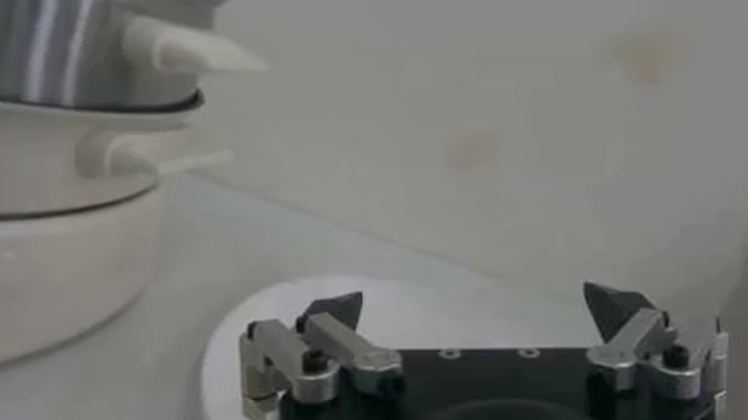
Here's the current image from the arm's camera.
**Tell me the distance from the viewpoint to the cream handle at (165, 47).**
Around 26.9 centimeters

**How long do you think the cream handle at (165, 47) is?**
Around 7.7 centimeters

